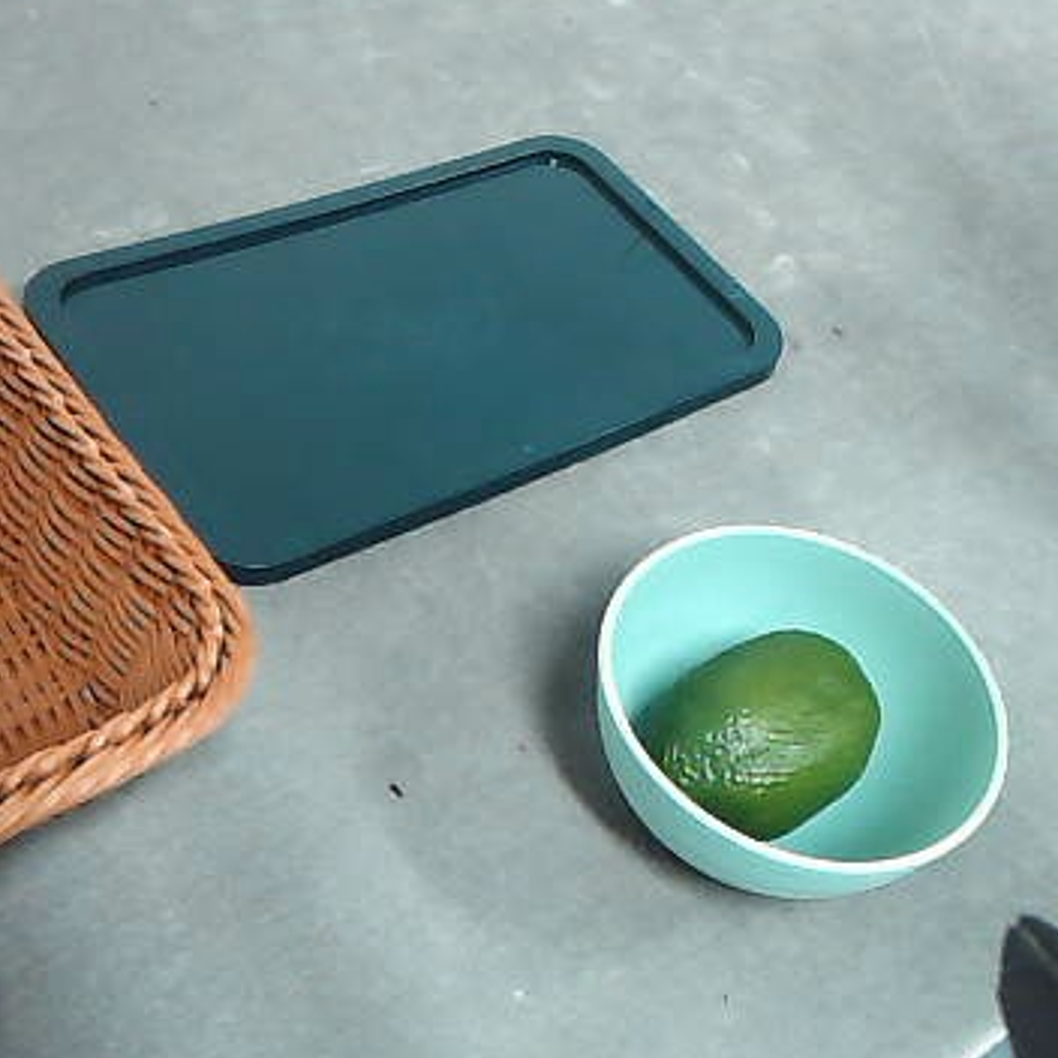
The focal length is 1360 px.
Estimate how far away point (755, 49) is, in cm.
70.8
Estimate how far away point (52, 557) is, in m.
0.40
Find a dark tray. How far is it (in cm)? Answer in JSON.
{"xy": [332, 371], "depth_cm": 50.9}
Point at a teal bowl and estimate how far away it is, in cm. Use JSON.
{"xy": [710, 590], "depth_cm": 43.3}
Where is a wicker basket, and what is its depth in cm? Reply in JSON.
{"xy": [22, 632], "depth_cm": 40.9}
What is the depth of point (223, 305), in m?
0.52
